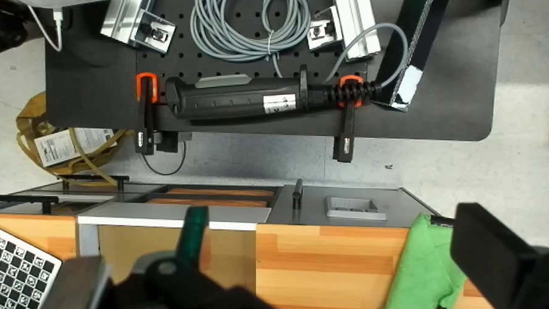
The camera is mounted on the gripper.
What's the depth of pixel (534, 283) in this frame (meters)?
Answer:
Close to 0.103 m.
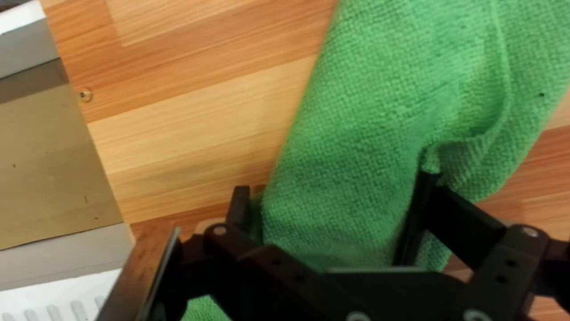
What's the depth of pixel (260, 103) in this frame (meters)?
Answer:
Close to 0.178 m.
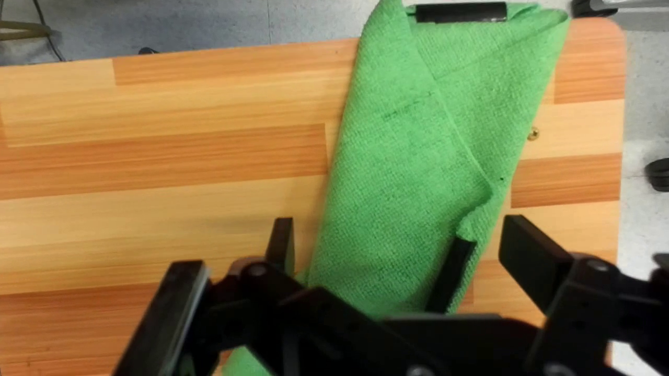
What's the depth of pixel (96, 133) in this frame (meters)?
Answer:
Close to 0.238 m.
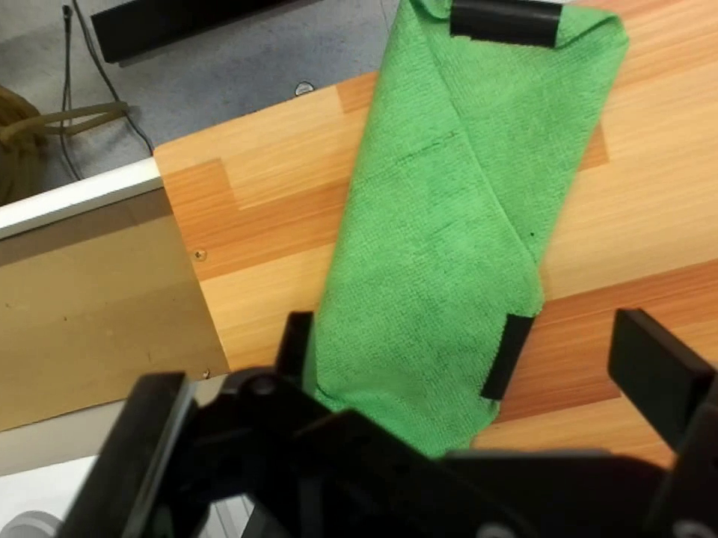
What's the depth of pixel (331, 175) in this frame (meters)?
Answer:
Close to 0.300 m.
